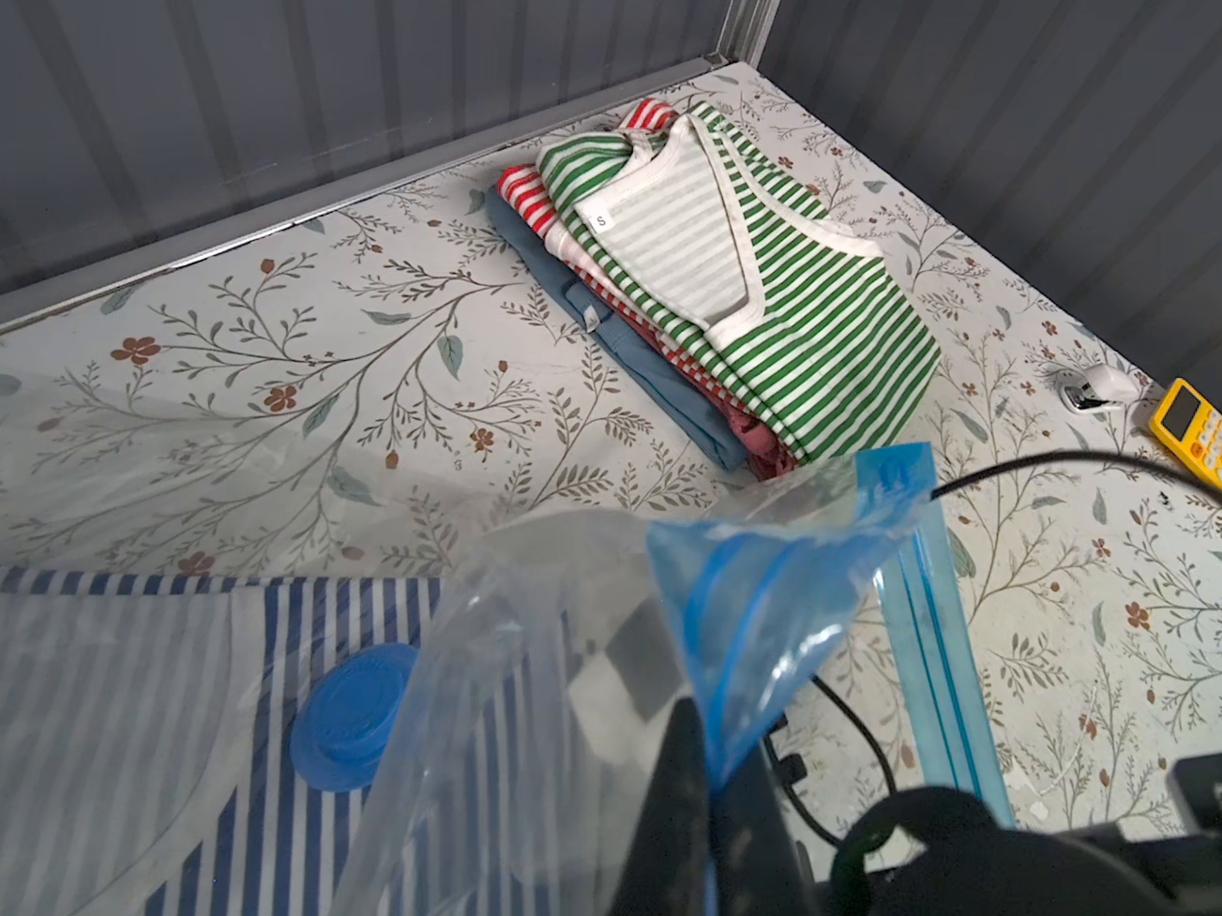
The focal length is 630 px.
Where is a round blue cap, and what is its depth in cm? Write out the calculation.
Location: (340, 722)
Endpoints: (308, 697), (391, 727)
Apparent span = sqrt((391 - 308)**2 + (727 - 697)**2) = 88 px
True span ~ 3.7 cm
Distance = focal length * true span / apparent span = 630 * 3.7 / 88 = 26.5 cm
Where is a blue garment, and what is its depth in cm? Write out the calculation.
Location: (646, 367)
Endpoints: (485, 205), (744, 463)
Apparent span = sqrt((744 - 485)**2 + (463 - 205)**2) = 366 px
True span ~ 25.1 cm
Distance = focal length * true span / apparent span = 630 * 25.1 / 366 = 43.2 cm
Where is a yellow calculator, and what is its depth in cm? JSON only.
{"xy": [1190, 429], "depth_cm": 54.0}
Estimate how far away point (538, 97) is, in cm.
56.7
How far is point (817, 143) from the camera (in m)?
0.657
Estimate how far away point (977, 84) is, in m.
0.613
